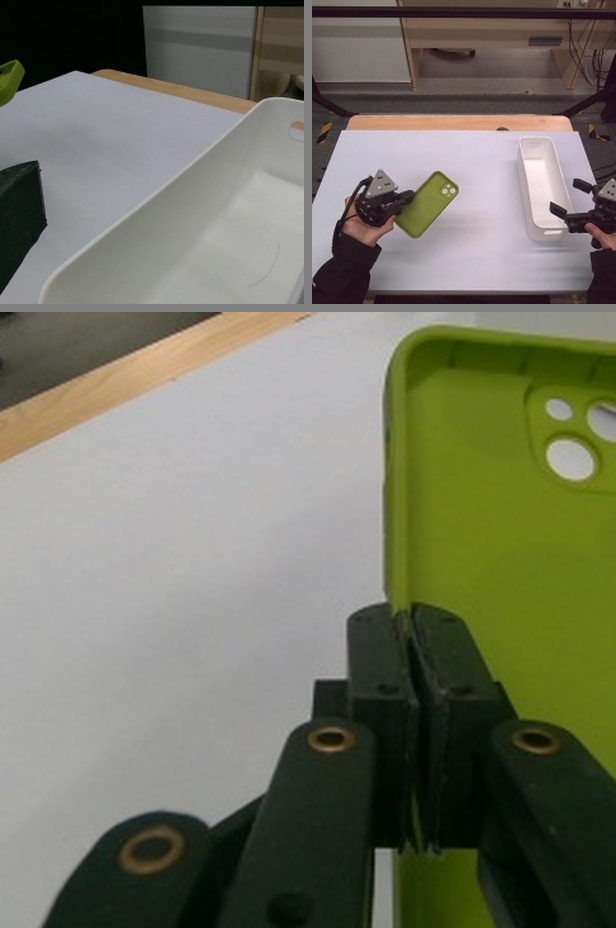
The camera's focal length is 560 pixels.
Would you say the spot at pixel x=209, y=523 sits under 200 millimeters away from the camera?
no
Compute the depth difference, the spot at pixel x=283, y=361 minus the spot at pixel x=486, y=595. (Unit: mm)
304 millimeters
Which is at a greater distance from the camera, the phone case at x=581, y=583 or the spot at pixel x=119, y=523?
the spot at pixel x=119, y=523
